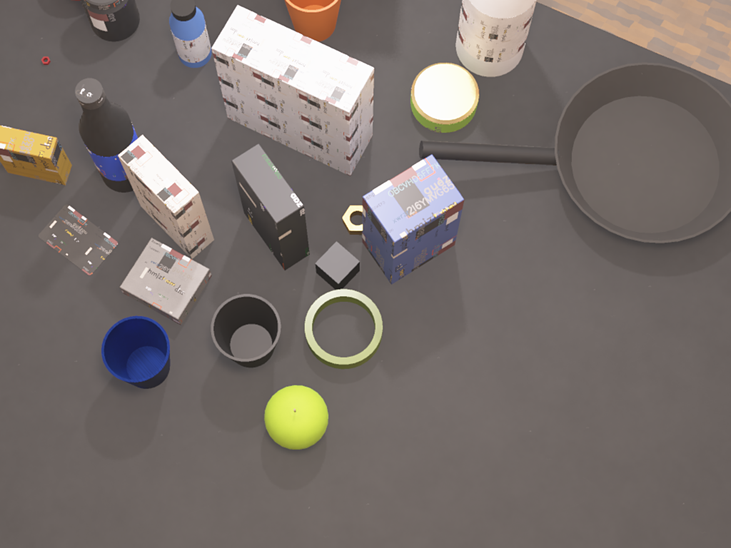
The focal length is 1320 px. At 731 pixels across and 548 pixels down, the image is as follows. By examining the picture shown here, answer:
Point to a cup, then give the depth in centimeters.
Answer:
[246,330], 158.9 centimeters

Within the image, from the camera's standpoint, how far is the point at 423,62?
1.701 metres

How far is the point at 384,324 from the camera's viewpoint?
62.81 inches

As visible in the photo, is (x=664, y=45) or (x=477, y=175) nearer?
(x=477, y=175)

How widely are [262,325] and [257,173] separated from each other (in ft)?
0.689

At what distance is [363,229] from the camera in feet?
5.173

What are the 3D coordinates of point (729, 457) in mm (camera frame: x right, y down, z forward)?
(428, 216, 1548)

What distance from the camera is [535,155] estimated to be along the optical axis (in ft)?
5.284

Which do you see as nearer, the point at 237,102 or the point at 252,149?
the point at 252,149

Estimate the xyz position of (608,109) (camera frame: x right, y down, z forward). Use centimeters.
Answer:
(31.0, -21.0, 167.8)

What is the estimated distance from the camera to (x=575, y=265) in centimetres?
161.9

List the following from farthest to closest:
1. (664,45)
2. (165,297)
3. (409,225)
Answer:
1. (664,45)
2. (165,297)
3. (409,225)

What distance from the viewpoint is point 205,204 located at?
1.641 meters

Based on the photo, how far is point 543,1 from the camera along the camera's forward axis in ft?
7.983

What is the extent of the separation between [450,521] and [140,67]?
2.291 ft

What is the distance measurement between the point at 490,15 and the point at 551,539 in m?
0.615

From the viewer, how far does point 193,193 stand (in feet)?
4.822

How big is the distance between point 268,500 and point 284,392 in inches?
5.16
